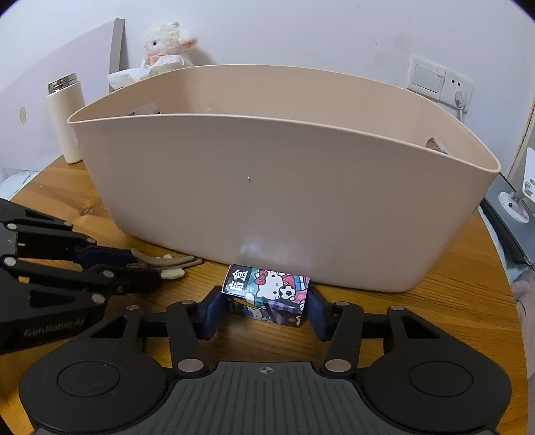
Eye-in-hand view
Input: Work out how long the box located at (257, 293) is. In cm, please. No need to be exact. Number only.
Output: 4
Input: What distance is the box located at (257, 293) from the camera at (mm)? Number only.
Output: 131
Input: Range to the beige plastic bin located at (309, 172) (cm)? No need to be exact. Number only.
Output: 10
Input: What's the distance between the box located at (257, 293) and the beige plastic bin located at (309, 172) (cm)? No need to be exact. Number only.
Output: 7
